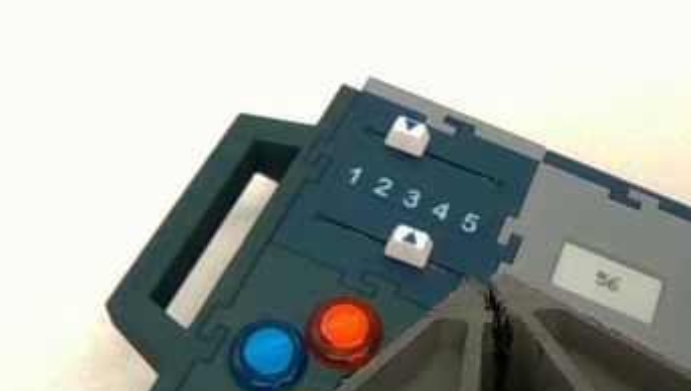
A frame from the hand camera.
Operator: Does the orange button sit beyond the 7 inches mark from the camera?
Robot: yes
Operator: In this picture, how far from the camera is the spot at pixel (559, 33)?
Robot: Depth: 23.5 inches.
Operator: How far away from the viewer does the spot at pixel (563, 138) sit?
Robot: It's 21.6 inches away.
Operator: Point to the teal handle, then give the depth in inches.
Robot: (186, 252), 15.7 inches
